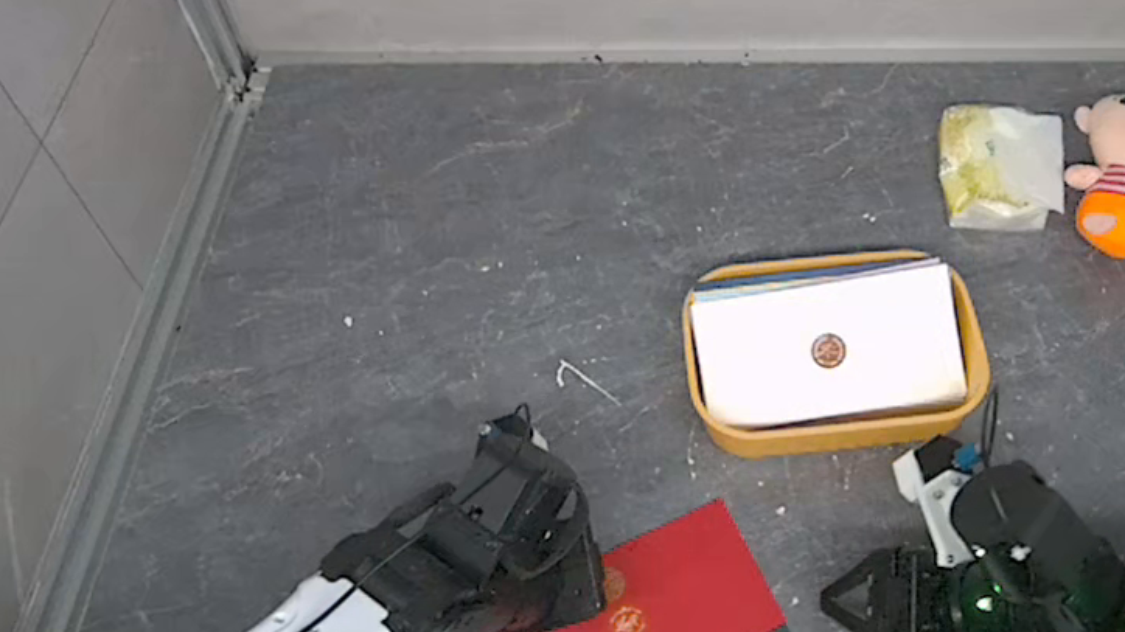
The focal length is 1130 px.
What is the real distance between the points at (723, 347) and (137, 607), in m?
0.49
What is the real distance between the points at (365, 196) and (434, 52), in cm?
21.5
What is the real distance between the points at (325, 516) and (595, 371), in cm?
24.5
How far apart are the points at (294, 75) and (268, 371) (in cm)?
36.6
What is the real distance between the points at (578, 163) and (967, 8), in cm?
44.5
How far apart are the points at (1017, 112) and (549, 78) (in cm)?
49.1
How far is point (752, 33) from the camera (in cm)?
124.4
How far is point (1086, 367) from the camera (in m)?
0.99
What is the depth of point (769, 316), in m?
0.95
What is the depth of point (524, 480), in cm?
66.6
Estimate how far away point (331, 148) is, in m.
1.16
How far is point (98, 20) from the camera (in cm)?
102.5
